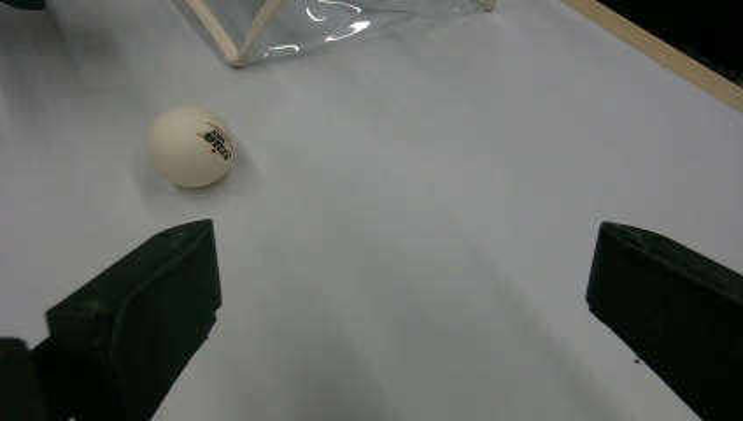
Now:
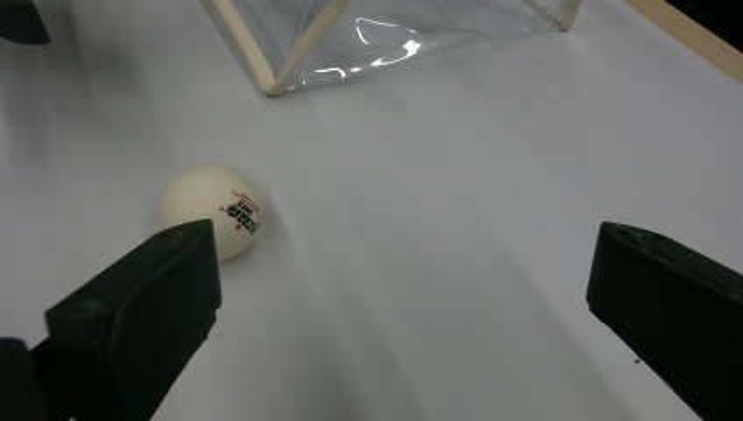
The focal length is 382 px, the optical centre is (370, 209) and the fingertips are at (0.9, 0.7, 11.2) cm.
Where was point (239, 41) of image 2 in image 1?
[204, 24]
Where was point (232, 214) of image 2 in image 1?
[208, 140]
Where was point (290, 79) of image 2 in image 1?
[251, 53]
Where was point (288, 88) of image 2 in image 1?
[250, 61]
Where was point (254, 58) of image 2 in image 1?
[219, 36]
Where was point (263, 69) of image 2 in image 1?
[228, 45]
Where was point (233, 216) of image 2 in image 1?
[209, 142]
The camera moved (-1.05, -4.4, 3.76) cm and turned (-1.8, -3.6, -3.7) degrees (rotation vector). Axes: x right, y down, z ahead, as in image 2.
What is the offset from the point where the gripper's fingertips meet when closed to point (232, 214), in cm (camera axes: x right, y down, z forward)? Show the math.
Match in image 1: (208, 140)
Lens distortion: small
Without the rotation = (208, 140) rotated by (1.8, 3.6, 3.7) degrees = (240, 120)
Disparity in y = 120 - 214 = -94 px
Pixels from centre = 120 - 209 = -89 px
Depth = (focal length * move down - pixels from centre * move ahead) / disparity = (382 * (-4.4) - (-89) * 3.76) / (-94) = (-1680.8 - (-334.64)) / (-94) = -1346.16 / (-94) = 14.3 cm
Right of the camera = (x - centre x) * depth / focal length = (232 - 370) * 14.3 / 382 = -5.2 cm
Down from the camera = (y - centre y) * depth / focal length = (214 - 209) * 14.3 / 382 = 0.2 cm
Offset = (right, down, depth) - fingertips = (-5.2, 0.2, 14.3) - (0.9, 0.7, 11.2) = (-6.1, -0.5, 3.1) cm
Between the fingers? no
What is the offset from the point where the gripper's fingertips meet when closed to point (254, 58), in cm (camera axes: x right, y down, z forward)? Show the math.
Match in image 1: (219, 36)
Lens distortion: small
Without the rotation = (219, 36) rotated by (1.8, 3.6, 3.7) degrees = (256, 17)
Disparity in y = 17 - 58 = -41 px
Pixels from centre = 17 - 209 = -192 px
Depth = (focal length * move down - pixels from centre * move ahead) / disparity = (382 * (-4.4) - (-192) * 3.76) / (-41) = (-1680.8 - (-721.92)) / (-41) = -958.88 / (-41) = 23.4 cm
Right of the camera = (x - centre x) * depth / focal length = (254 - 370) * 23.4 / 382 = -7.1 cm
Down from the camera = (y - centre y) * depth / focal length = (58 - 209) * 23.4 / 382 = -9.2 cm
Offset = (right, down, depth) - fingertips = (-7.1, -9.2, 23.4) - (0.9, 0.7, 11.2) = (-8.0, -9.9, 12.2) cm
Between the fingers? no
